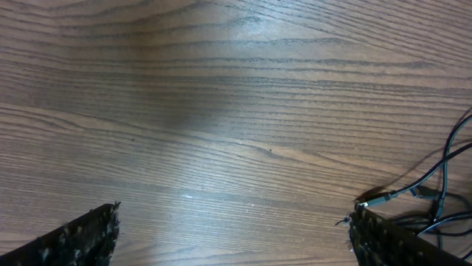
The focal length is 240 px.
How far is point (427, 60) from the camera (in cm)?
24.3
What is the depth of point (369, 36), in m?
0.23
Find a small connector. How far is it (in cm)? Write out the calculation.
Pixel: (380, 198)
Edge pixels: (360, 205), (395, 193)
Size in pixels = √((395 - 360)² + (205 - 193)²) = 37 px
Physical size ≈ 4.7 cm
Depth = focal length × physical size / size in pixels = 240 × 4.7 / 37 = 30.5 cm
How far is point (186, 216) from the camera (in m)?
0.29
